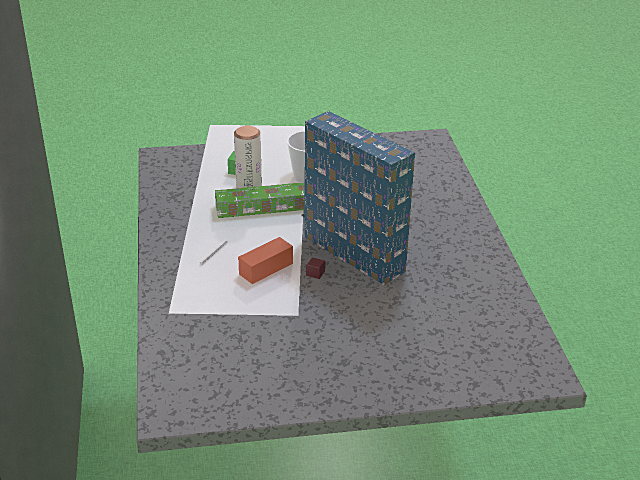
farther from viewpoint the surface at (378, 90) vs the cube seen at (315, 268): the surface at (378, 90)
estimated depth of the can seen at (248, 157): 1.93 metres
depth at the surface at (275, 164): 2.08 metres
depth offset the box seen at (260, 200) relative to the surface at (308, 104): -1.80 metres
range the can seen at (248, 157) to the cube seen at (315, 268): 0.32 metres
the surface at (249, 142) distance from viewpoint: 1.91 metres
